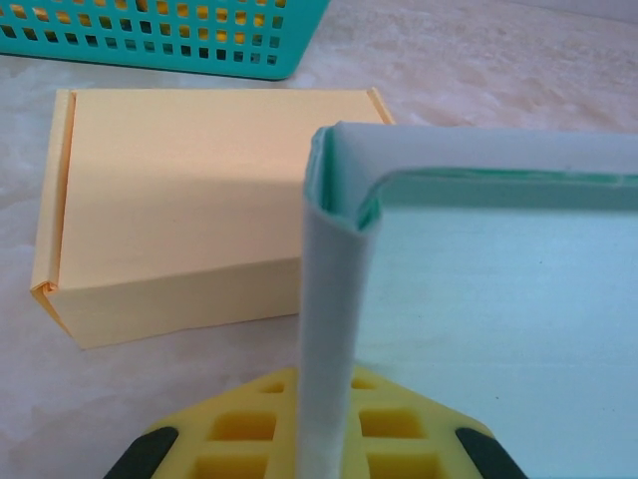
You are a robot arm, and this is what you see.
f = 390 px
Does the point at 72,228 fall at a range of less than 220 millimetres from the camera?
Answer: Yes
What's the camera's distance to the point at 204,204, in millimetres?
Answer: 144 millimetres
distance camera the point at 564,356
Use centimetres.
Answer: 9.4 centimetres
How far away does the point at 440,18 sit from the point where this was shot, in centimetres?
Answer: 39.6 centimetres
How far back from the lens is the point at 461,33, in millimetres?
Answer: 384 millimetres
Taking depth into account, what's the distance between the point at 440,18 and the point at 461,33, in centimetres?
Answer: 3.0 centimetres
